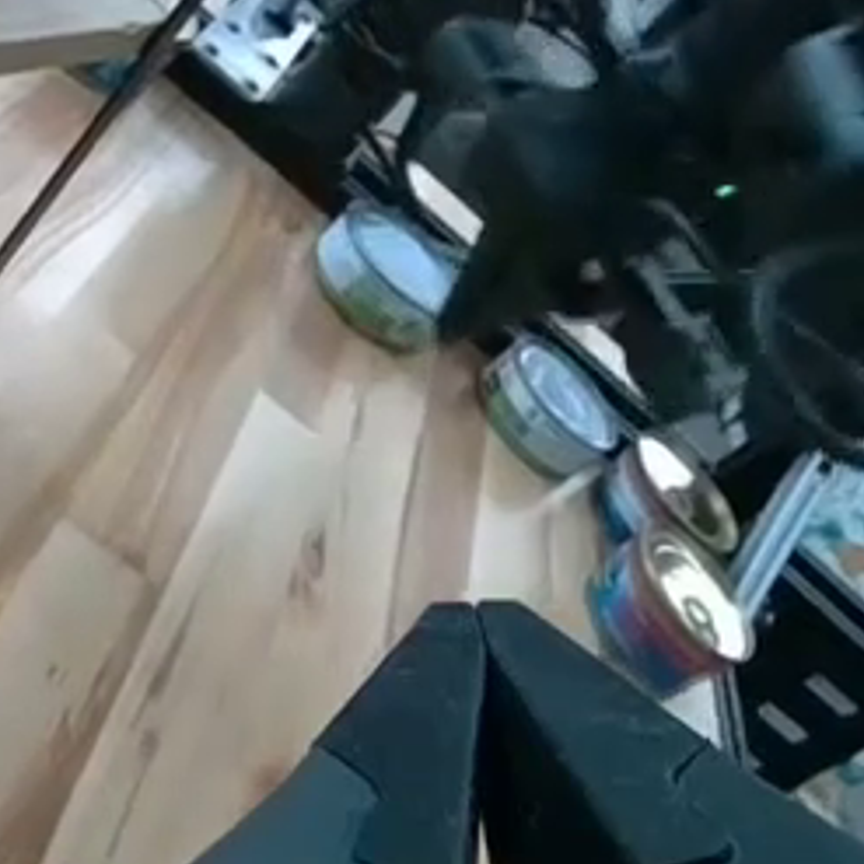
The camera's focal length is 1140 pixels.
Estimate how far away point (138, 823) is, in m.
0.330
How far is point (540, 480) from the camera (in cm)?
65.5
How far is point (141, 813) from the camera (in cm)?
33.4
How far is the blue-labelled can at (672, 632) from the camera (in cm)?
58.1
